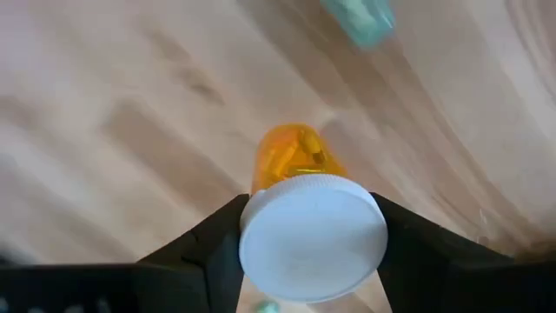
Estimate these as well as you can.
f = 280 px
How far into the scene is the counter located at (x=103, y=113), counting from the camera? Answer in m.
Approximately 0.20 m.
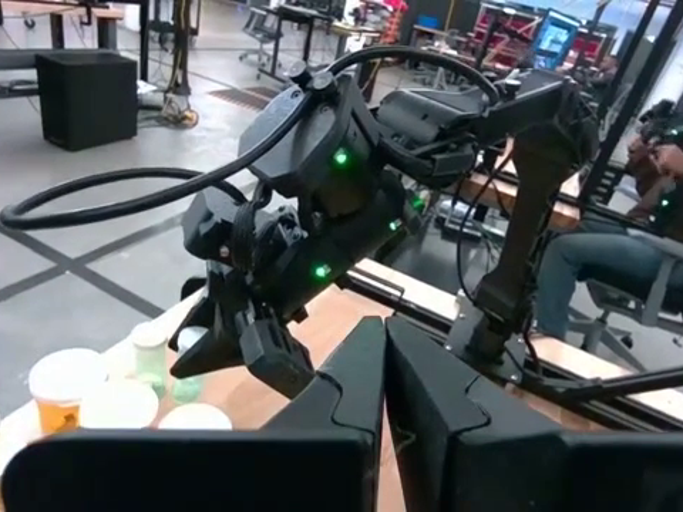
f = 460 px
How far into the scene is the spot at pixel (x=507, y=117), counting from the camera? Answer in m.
Approximately 0.34 m.
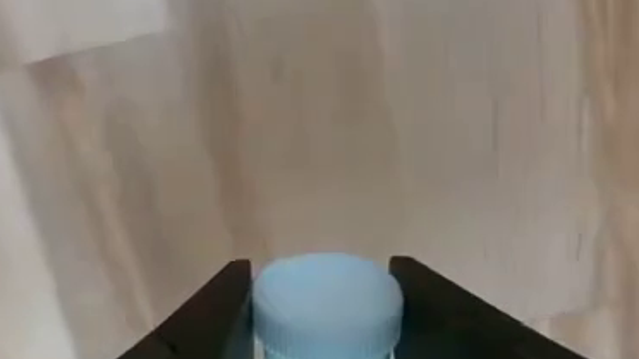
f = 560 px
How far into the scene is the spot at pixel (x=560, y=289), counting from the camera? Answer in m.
Approximately 0.14 m.
